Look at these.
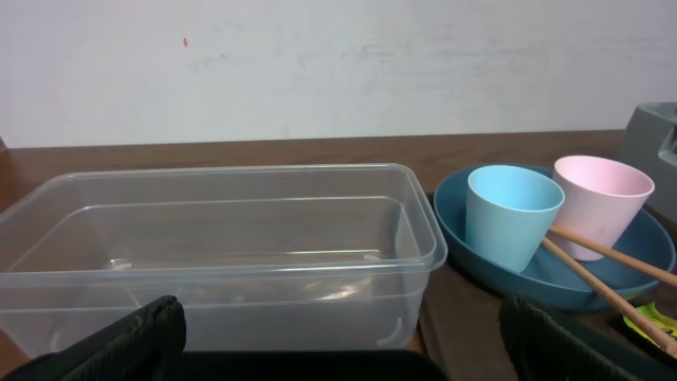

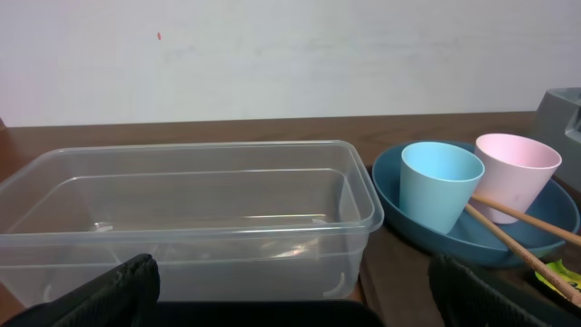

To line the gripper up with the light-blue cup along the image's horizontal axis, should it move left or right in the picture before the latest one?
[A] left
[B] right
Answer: B
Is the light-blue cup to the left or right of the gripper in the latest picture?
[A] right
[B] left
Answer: A
